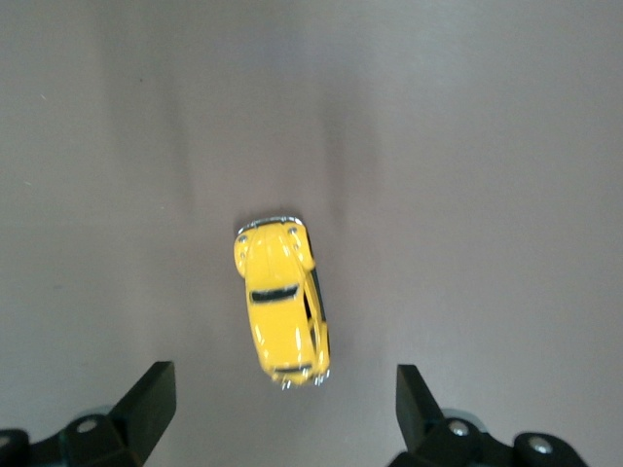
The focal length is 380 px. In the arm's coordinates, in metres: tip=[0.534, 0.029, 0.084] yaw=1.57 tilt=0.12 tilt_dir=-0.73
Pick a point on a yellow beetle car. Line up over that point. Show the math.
Yellow beetle car: at (282, 307)
Where the gripper would land: (301, 322)
Gap right in the image ≈ -0.010 m
Gap up in the image ≈ 0.009 m
Image right, in the arm's axes = (cos(yaw), sin(yaw)) = (cos(1.57), sin(1.57)) = (0.001, 1.000)
Image up, in the arm's axes = (-sin(yaw), cos(yaw)) = (-1.000, 0.001)
Move = gap right × image right + gap up × image up = -0.010 × (0.001, 1.000) + 0.009 × (-1.000, 0.001) = (-0.009, -0.010) m
New position = tip + move = (0.534, 0.029) + (-0.009, -0.010) = (0.525, 0.019) m
Length of the move = √((-0.009)² + (-0.010)²) = 0.013 m
Lined up before moving (within 0.02 m)? 0.013 < 0.02, so yes
